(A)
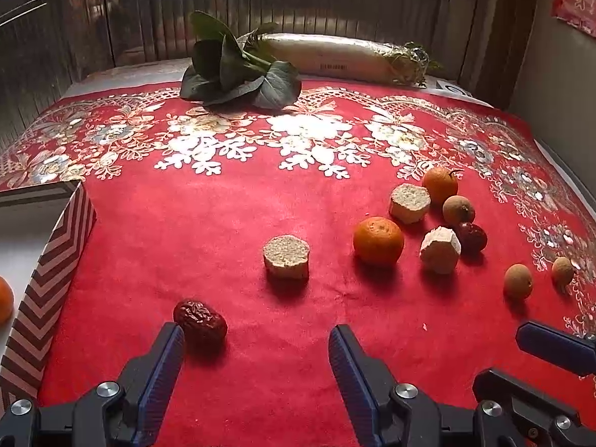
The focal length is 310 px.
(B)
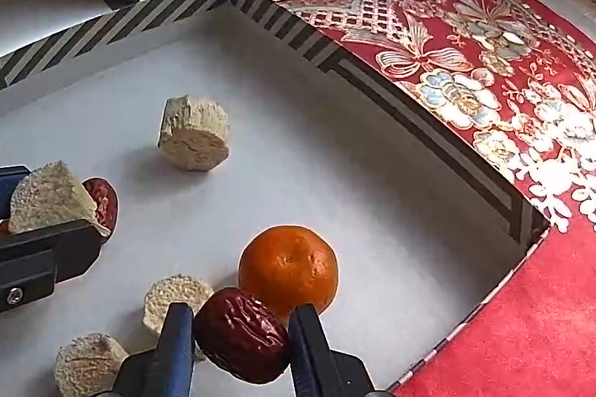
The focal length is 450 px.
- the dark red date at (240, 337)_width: 27 mm
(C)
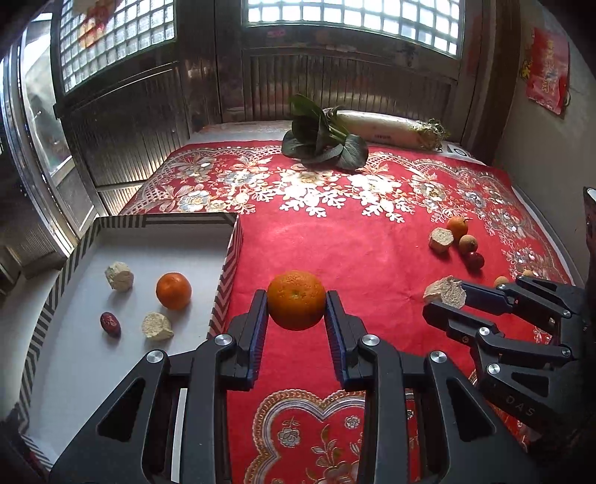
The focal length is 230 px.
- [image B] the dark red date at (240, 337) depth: 109 mm
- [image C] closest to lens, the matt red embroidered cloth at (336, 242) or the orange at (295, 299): the orange
